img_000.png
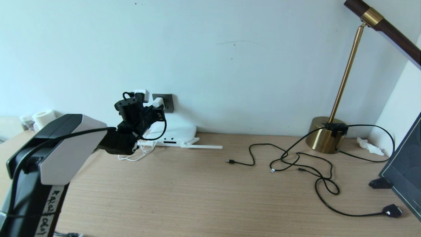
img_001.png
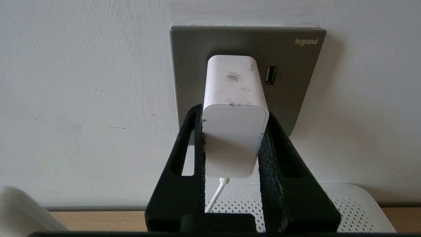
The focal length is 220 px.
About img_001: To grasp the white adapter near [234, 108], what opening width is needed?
about 2.9 cm

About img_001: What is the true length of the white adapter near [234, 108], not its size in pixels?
about 6.9 cm

